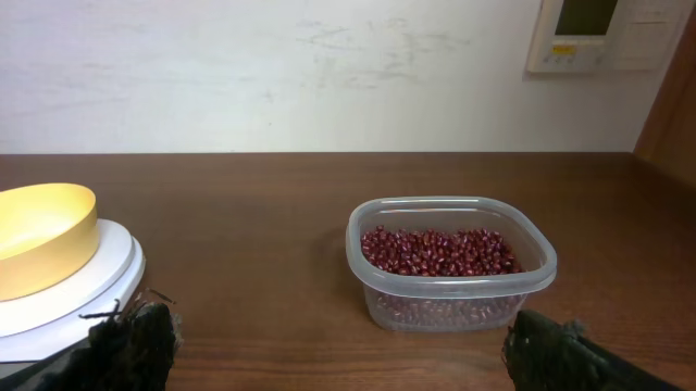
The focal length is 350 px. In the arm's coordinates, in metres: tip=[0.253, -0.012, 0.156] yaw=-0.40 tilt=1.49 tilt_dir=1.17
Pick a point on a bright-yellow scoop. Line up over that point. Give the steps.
Bright-yellow scoop: pixel (37, 262)
Where the gripper would land: below the image
Offset right in the image ≈ -0.229 m
Offset up in the image ≈ 0.133 m
Image right, in the arm's axes = (cos(yaw), sin(yaw)) = (cos(-0.40), sin(-0.40)) = (0.921, -0.389)
Image up, in the arm's axes = (-sin(yaw), cos(yaw)) = (0.389, 0.921)
Move = offset right × image right + offset up × image up = -0.229 × (0.921, -0.389) + 0.133 × (0.389, 0.921) = (-0.159, 0.212) m
Goal = tip + move = (0.253, -0.012) + (-0.159, 0.212) = (0.094, 0.200) m
Distance to move = √((-0.159)² + 0.212²) = 0.265 m
Lined up to begin with (within 0.02 m)? 0.265 ≥ 0.02, so no
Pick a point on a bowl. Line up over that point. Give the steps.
Bowl: pixel (414, 303)
Where the gripper would land: below the image
Offset right in the image ≈ 0.052 m
Offset up in the image ≈ 0.128 m
Image right, in the arm's axes = (cos(yaw), sin(yaw)) = (cos(-0.40), sin(-0.40)) = (0.921, -0.389)
Image up, in the arm's axes = (-sin(yaw), cos(yaw)) = (0.389, 0.921)
Move = offset right × image right + offset up × image up = 0.052 × (0.921, -0.389) + 0.128 × (0.389, 0.921) = (0.098, 0.098) m
Goal = tip + move = (0.253, -0.012) + (0.098, 0.098) = (0.351, 0.086) m
Distance to move = √(0.098² + 0.098²) = 0.139 m
Lined up to begin with (within 0.02 m)? 0.139 ≥ 0.02, so no
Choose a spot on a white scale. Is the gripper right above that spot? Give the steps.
White scale: pixel (45, 326)
Where the gripper would land: below the image
Offset right in the image ≈ -0.228 m
Offset up in the image ≈ 0.114 m
Image right, in the arm's axes = (cos(yaw), sin(yaw)) = (cos(-0.40), sin(-0.40)) = (0.921, -0.389)
Image up, in the arm's axes = (-sin(yaw), cos(yaw)) = (0.389, 0.921)
Move = offset right × image right + offset up × image up = -0.228 × (0.921, -0.389) + 0.114 × (0.389, 0.921) = (-0.166, 0.194) m
Goal = tip + move = (0.253, -0.012) + (-0.166, 0.194) = (0.087, 0.182) m
Distance to move = √((-0.166)² + 0.194²) = 0.255 m
Lined up (within 0.02 m)? 0.255 ≥ 0.02, so no
